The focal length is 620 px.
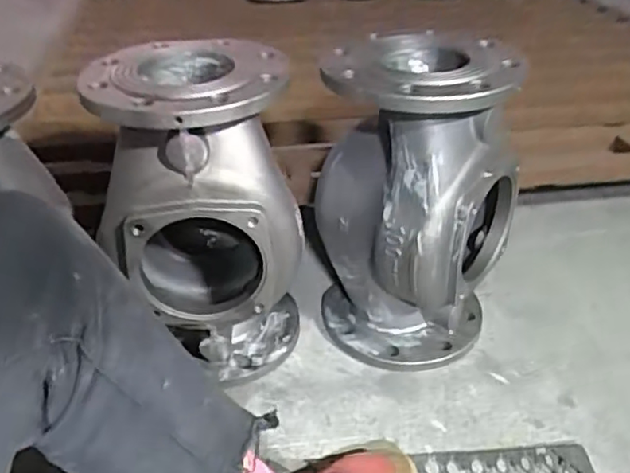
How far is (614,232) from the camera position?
96.9 cm

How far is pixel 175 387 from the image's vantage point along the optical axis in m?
0.420

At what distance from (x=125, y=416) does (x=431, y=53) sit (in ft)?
1.661

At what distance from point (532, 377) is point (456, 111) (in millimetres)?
368

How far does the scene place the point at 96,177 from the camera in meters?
0.948

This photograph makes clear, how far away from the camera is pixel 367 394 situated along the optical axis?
76.3 cm

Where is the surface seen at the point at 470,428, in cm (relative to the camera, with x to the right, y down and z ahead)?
(17.9, 22.0, 71.7)

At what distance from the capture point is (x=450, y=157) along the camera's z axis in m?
0.629

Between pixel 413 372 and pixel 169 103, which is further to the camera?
pixel 413 372

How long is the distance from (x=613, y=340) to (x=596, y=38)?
72.8 centimetres

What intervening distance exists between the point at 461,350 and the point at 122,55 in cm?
54.4

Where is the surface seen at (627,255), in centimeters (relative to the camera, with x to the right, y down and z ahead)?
(46.5, 2.8, 92.9)

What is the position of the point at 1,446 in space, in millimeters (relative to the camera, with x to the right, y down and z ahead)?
(-168, 112, 333)

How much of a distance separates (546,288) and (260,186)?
0.461 metres

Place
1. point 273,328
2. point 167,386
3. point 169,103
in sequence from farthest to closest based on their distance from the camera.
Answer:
point 273,328 > point 169,103 > point 167,386

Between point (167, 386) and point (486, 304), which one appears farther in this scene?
point (486, 304)

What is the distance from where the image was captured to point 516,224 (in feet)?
3.243

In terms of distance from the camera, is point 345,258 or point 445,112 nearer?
point 445,112

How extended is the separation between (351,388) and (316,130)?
1.894 feet

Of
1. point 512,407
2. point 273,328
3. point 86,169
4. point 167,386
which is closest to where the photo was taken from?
point 167,386

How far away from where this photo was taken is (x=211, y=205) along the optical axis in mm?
629

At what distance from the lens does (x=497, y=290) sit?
34.77 inches

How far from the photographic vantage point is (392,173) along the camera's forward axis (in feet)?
2.178
